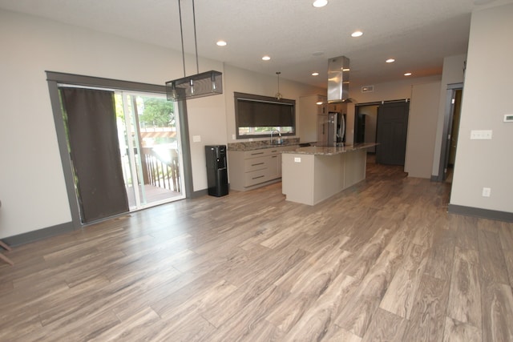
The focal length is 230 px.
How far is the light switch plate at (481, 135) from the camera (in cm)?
311.9
